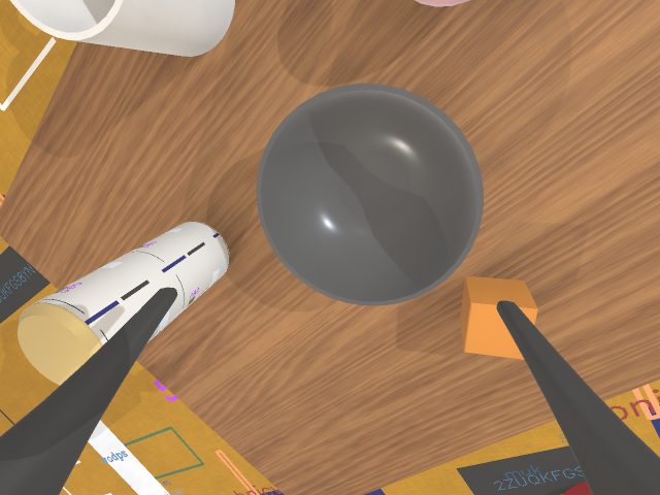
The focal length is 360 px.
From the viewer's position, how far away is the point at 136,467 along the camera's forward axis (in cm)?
46.2

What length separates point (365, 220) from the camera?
253 millimetres

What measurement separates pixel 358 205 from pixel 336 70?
0.09 metres

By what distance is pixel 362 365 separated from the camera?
308 millimetres

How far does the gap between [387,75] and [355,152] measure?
0.159 feet

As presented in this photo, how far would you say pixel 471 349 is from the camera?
0.768ft

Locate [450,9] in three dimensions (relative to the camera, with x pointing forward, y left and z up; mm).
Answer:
(199, -66, 130)

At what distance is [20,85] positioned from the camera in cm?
28.7

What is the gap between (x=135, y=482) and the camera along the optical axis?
0.48 m

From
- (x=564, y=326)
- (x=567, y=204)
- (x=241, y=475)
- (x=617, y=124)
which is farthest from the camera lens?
(x=241, y=475)

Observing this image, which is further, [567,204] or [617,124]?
[567,204]

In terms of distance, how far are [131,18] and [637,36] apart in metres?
0.25

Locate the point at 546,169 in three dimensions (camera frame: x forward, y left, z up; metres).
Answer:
(0.218, -0.129, 0.047)

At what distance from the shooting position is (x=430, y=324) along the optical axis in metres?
0.28

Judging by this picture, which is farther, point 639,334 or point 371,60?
point 639,334

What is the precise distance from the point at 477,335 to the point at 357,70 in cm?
18.0

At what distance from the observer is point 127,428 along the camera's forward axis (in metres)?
0.43
